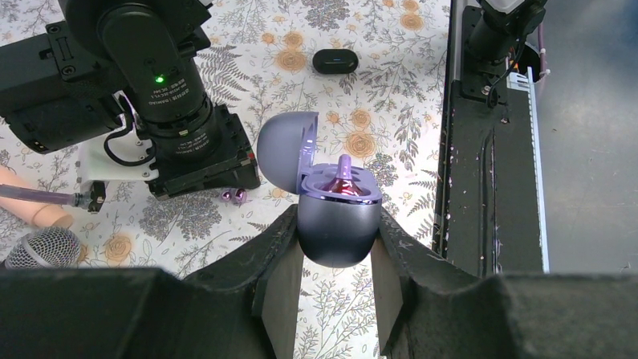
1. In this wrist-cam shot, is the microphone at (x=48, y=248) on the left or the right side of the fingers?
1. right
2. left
2.
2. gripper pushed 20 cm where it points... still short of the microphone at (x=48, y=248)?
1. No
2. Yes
1.
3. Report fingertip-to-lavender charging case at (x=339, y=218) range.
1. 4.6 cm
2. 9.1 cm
1.
